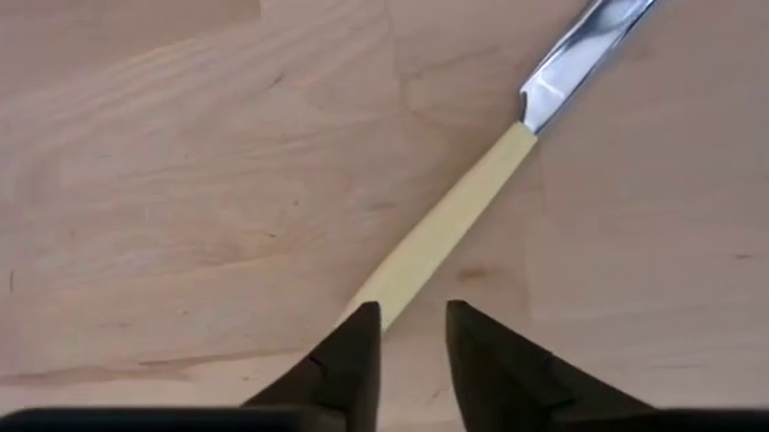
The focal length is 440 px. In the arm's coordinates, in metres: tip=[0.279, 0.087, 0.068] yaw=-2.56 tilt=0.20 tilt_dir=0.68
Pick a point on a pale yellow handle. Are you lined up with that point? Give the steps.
Pale yellow handle: pixel (408, 267)
Spot straight below the gripper: (431, 227)
Offset right in the picture ~ -0.008 m
Offset up in the picture ~ -0.018 m
Picture right, in the arm's axes = (cos(yaw), sin(yaw)) = (cos(-2.56), sin(-2.56)) = (-0.836, -0.549)
Picture up, in the arm's axes = (-sin(yaw), cos(yaw)) = (0.549, -0.836)
Move = offset right * picture right + offset up * picture up = -0.008 * (-0.836, -0.549) + (-0.018) * (0.549, -0.836) = (-0.003, 0.019) m
New position = tip + move = (0.279, 0.087) + (-0.003, 0.019) = (0.276, 0.106) m
Length of the move = sqrt((-0.003)**2 + 0.019**2) = 0.019 m
Lined up (within 0.02 m)? 0.019 < 0.02, so yes
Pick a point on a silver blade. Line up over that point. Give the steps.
Silver blade: pixel (577, 48)
Spot straight below the gripper: (431, 227)
Offset right in the picture ~ 0.046 m
Offset up in the picture ~ 0.065 m
Picture right, in the arm's axes = (cos(yaw), sin(yaw)) = (cos(-2.56), sin(-2.56)) = (-0.836, -0.549)
Picture up, in the arm's axes = (-sin(yaw), cos(yaw)) = (0.549, -0.836)
Move = offset right * picture right + offset up * picture up = 0.046 * (-0.836, -0.549) + 0.065 * (0.549, -0.836) = (-0.003, -0.080) m
New position = tip + move = (0.279, 0.087) + (-0.003, -0.080) = (0.276, 0.007) m
Length of the move = sqrt((-0.003)**2 + (-0.080)**2) = 0.080 m
Already lined up (within 0.02 m)? 0.080 >= 0.02, so no
